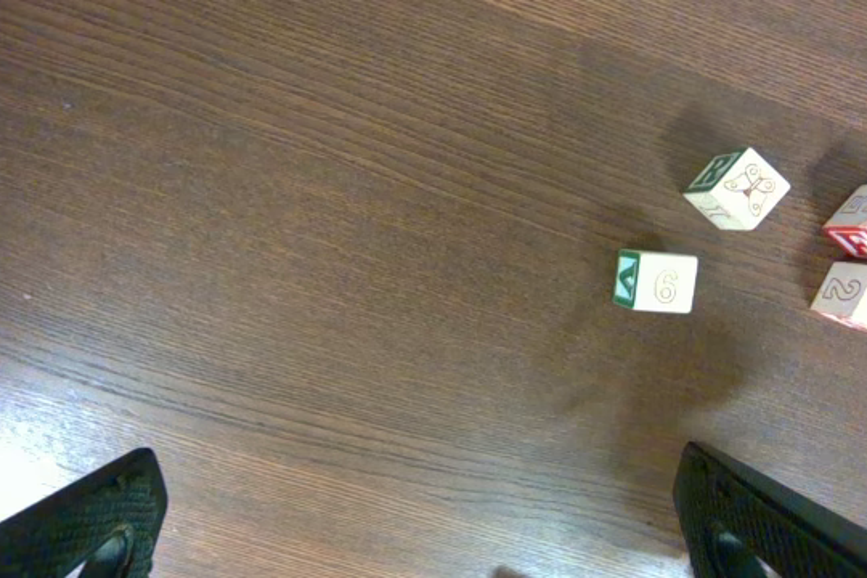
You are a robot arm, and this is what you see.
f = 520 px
Input: In which lateral direction, left or right, does the pale block @ x=866, y=297 sit relative to the gripper?
Output: right
Input: How much more must the gripper move forward for its fingers to be level with the pale block @ x=866, y=297 (inches)? Number only.
Output: 6.8
Input: Left or right: which way must the jaws travel to line up with the green-faced cube @ x=737, y=190?
Output: right
Input: Ignoring left-right and up-down, how far ahead of the fingers along the tool axis is the green-faced cube @ x=737, y=190 (inches)? Number only.
Output: 7.4
